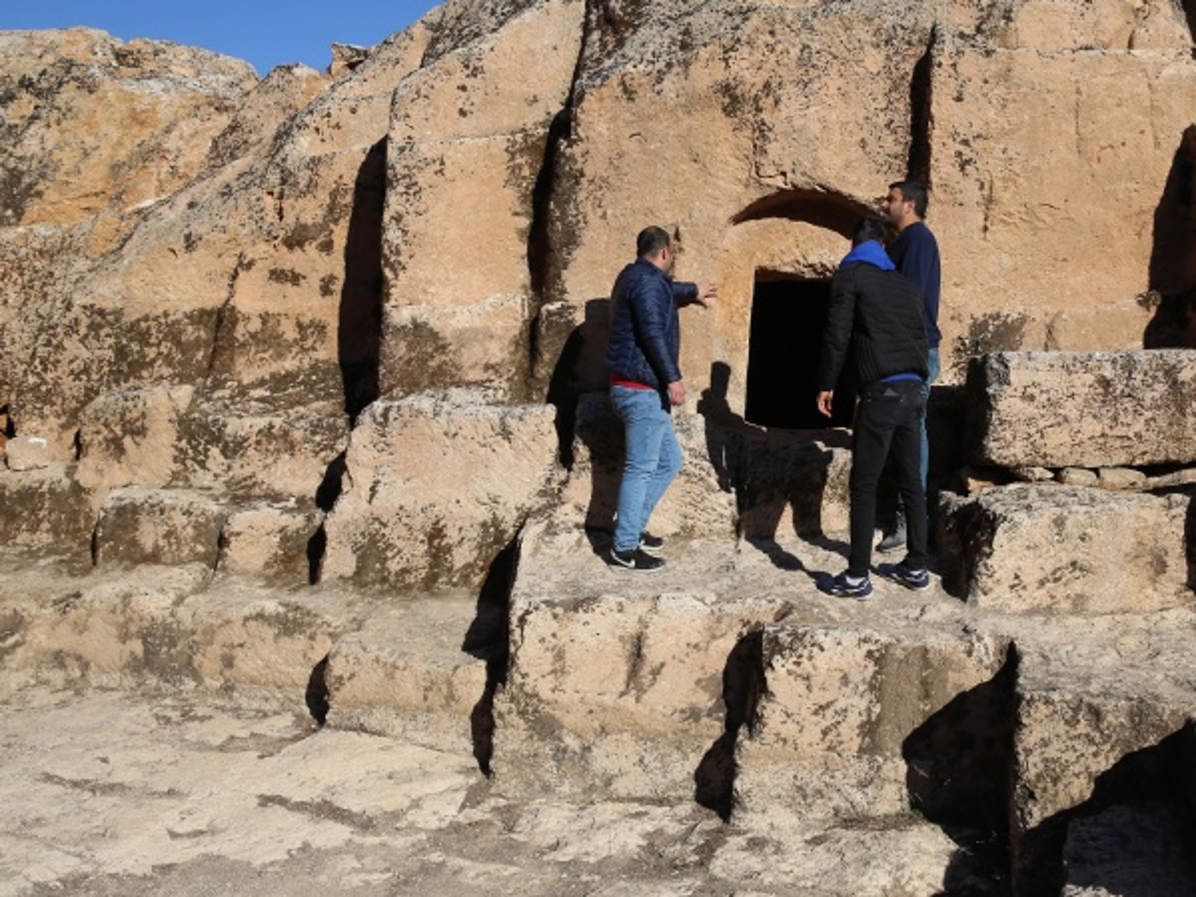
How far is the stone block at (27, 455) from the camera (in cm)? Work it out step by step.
Edges: (4, 455), (50, 455)
Real size ≈ 23.3 cm
Size in the image = 50 - 4 = 46 px
Focal length ≈ 1370 px
Distance from the camera = focal length × real size / size in the image = 1370 × 23.3 / 46 = 693.9 cm
